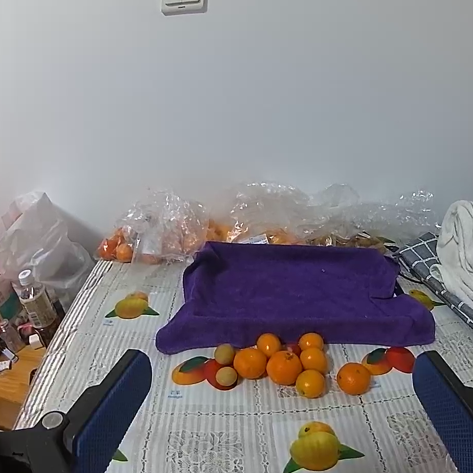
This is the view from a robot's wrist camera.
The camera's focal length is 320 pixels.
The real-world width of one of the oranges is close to 4.0 cm.
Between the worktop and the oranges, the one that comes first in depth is the worktop.
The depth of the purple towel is 50.6 cm.
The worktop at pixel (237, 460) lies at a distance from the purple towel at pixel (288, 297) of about 28.1 cm.
